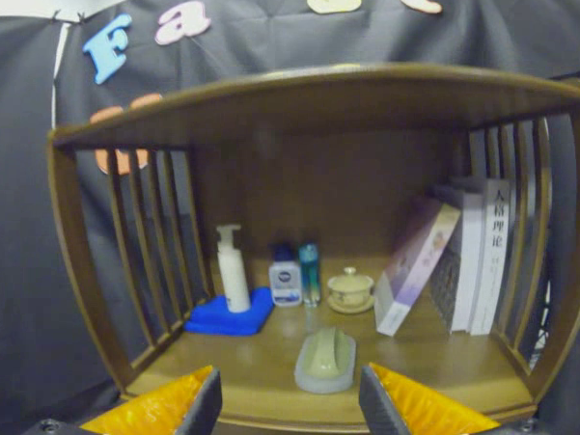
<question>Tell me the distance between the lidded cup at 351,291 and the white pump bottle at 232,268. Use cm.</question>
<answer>21.8 centimeters</answer>
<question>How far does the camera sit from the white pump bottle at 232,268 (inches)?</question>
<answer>21.6 inches</answer>
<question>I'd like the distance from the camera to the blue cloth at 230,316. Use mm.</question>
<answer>513 millimeters</answer>
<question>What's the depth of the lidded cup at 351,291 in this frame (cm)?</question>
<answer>51.1 centimeters</answer>
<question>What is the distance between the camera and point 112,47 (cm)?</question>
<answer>90.0 centimeters</answer>
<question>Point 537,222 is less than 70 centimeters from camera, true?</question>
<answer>yes</answer>
